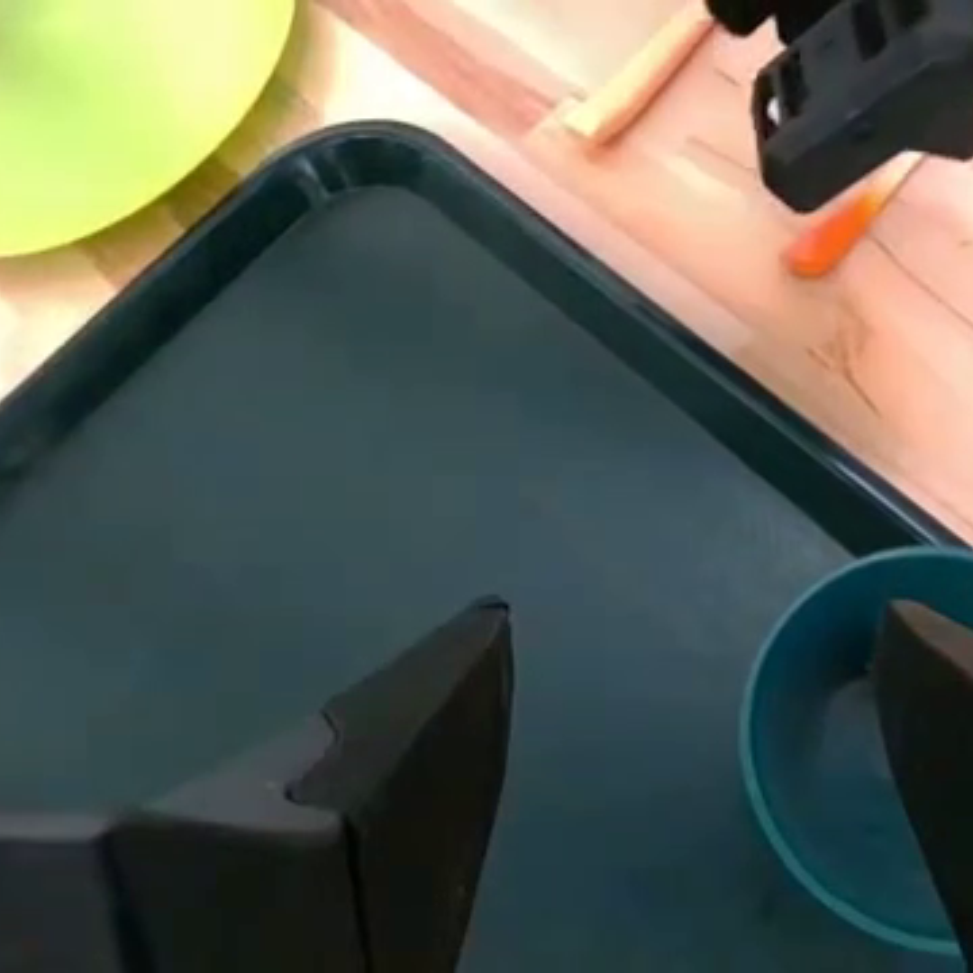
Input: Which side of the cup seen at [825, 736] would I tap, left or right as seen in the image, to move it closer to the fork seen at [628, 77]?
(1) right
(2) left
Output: (1) right
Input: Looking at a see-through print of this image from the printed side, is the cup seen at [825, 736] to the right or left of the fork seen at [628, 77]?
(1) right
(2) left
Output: (1) right
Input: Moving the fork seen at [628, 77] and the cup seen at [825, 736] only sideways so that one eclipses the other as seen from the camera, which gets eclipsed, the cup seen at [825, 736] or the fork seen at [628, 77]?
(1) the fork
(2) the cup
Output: (1) the fork
